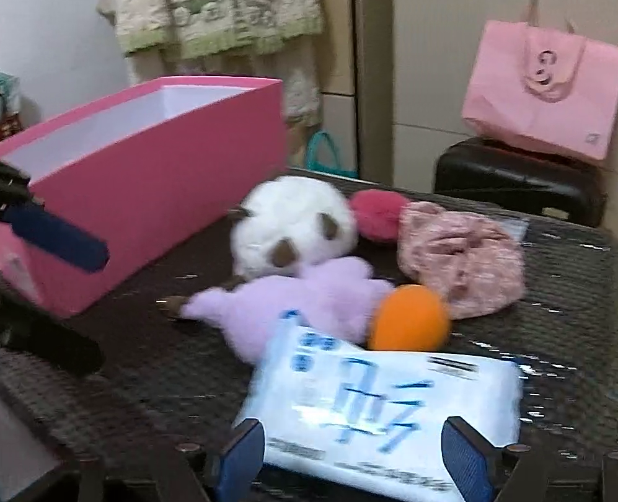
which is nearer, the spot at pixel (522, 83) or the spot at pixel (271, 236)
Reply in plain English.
The spot at pixel (271, 236) sits closer.

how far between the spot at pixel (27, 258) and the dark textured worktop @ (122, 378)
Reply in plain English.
Just about 0.111 m.

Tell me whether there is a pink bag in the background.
Yes, there is a pink bag in the background at the upper right.

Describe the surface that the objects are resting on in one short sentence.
The objects are resting on a dark, shiny, textured tabletop.

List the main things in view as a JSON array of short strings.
["pink open box", "white plush with brown patches", "lilac plush", "orange rounded object", "dark pink fuzzy object", "pink patterned scrunched fabric", "white packet with blue writing", "pink bag", "black case", "hanging cloth with green trim", "gripper fingers"]

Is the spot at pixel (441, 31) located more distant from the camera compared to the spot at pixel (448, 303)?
yes

